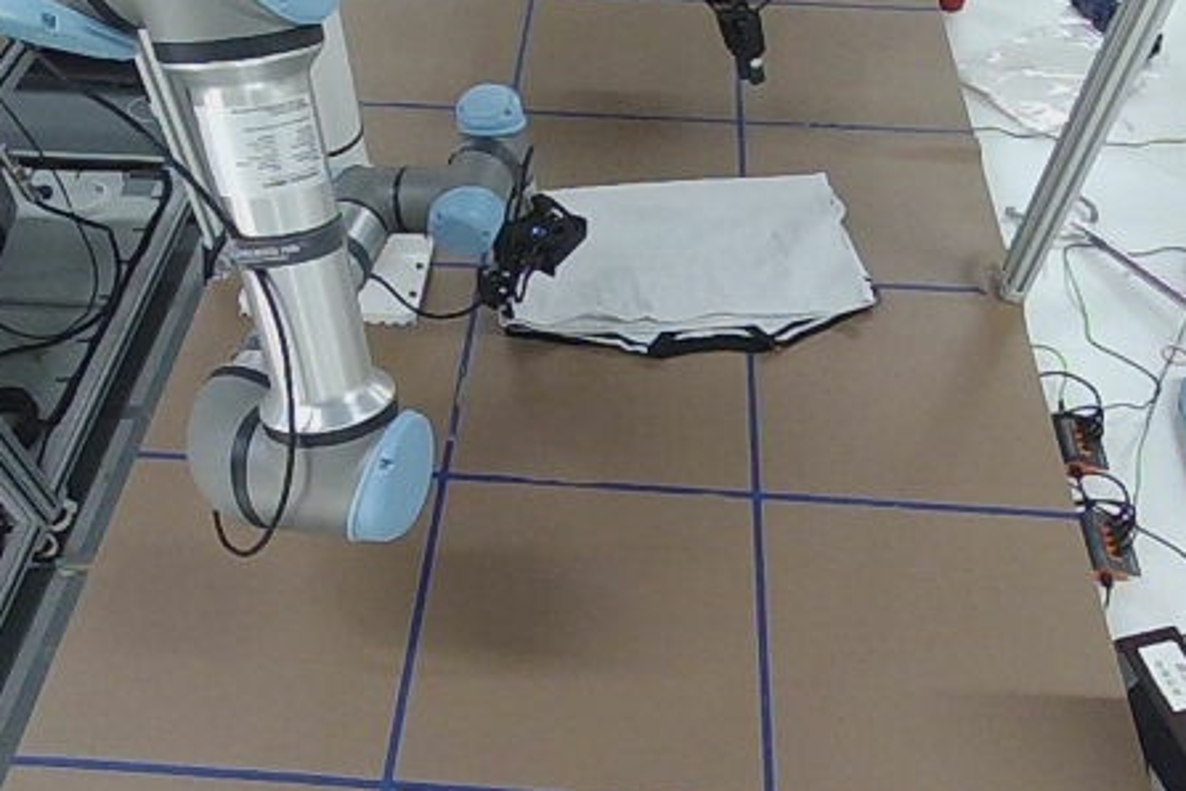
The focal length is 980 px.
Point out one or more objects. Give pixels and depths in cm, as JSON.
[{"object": "orange electronics board", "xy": [1081, 444], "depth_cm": 138.1}, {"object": "clear plastic sheet", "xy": [1038, 70], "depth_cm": 197.0}]
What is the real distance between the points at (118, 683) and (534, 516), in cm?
51.1
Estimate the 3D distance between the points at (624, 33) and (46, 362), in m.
1.549
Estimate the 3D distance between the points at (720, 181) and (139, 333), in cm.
162.1
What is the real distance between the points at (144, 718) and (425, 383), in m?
0.555
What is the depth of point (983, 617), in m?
1.140
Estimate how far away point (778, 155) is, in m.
1.649
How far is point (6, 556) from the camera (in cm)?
204.1
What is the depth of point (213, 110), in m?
0.671
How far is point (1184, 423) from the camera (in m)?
1.433
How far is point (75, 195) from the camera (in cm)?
274.1
